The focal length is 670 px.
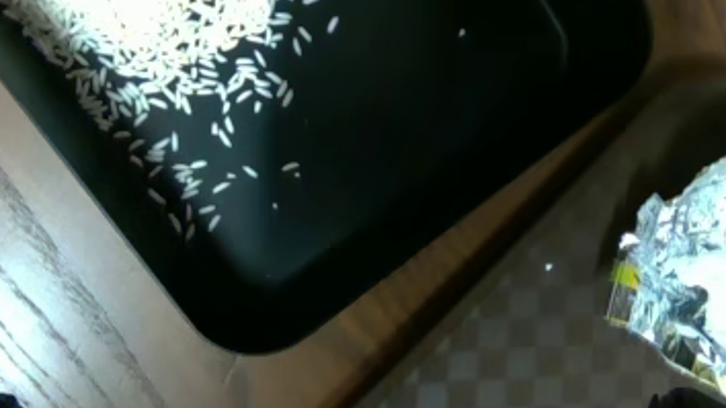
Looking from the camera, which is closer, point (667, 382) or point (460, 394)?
point (460, 394)

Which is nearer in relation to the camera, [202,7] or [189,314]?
[189,314]

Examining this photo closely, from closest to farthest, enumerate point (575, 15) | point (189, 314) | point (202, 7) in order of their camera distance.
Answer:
point (189, 314) → point (202, 7) → point (575, 15)

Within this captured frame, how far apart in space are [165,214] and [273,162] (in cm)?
4.3

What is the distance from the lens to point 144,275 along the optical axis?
240 mm

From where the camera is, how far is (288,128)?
243 millimetres

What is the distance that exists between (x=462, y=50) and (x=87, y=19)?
0.14m

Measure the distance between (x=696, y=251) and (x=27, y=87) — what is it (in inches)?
9.60

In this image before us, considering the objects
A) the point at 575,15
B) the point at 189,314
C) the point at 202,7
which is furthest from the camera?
the point at 575,15

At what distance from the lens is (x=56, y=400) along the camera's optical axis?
0.24m

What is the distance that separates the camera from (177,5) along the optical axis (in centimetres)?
22.9

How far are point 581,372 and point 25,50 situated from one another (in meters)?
0.24

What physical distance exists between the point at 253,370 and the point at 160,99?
10.6 cm

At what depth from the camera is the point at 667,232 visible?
0.25 metres

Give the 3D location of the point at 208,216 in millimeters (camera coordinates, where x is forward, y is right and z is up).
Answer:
(240, -56, -4)

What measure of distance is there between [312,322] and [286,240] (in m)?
0.04

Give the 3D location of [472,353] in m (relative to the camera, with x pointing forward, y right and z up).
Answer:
(0.267, 0.043, -0.059)

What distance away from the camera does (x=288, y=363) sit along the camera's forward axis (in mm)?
256

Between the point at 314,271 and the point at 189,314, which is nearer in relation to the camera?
the point at 189,314

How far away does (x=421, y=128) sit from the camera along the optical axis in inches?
9.98

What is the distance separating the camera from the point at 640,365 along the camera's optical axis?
11.25 inches

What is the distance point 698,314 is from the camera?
0.842 feet

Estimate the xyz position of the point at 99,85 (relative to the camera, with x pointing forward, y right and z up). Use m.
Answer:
(0.226, -0.091, 0.041)
